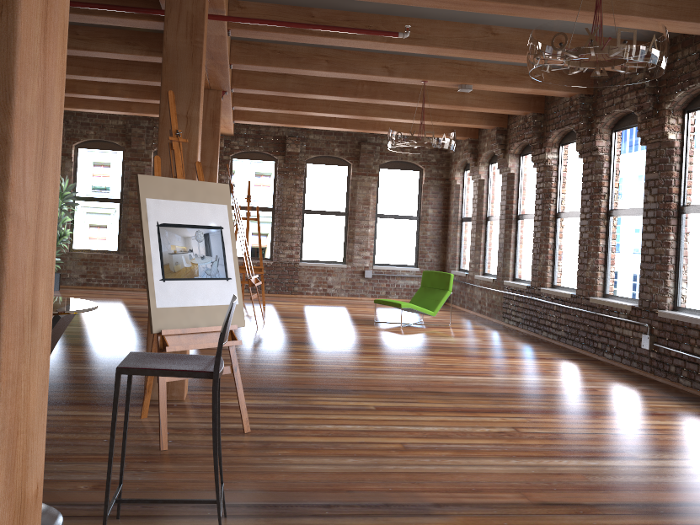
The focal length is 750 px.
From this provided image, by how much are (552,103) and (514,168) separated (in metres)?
1.79

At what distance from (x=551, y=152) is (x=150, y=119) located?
7.80m

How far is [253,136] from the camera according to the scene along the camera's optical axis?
14523 millimetres

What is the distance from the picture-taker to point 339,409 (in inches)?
216

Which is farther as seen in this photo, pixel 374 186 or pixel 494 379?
pixel 374 186

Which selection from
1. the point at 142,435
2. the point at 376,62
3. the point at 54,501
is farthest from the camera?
the point at 376,62

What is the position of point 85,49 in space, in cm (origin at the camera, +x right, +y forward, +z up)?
(-288, 804, 232)

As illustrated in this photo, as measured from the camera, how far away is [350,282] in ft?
49.1

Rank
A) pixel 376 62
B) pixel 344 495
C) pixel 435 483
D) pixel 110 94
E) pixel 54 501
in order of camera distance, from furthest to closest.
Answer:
pixel 110 94 → pixel 376 62 → pixel 435 483 → pixel 344 495 → pixel 54 501

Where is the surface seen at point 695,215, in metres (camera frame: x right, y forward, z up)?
(3.33, 7.18, 0.46)

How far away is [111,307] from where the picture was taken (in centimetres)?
1131

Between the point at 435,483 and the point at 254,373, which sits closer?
the point at 435,483

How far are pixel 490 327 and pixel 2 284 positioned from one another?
10.6 meters

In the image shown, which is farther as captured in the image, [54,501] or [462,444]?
[462,444]

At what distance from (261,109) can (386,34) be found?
5.27m

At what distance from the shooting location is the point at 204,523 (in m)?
3.25

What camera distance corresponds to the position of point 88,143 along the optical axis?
46.8 ft

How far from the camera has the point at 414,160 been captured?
591 inches

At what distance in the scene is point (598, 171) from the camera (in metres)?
8.90

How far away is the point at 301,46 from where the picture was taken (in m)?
8.38

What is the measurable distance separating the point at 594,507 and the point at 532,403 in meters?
2.36

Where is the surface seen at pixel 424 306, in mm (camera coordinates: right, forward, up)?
(1115, 11128, -649)

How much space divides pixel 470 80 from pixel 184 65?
14.1ft
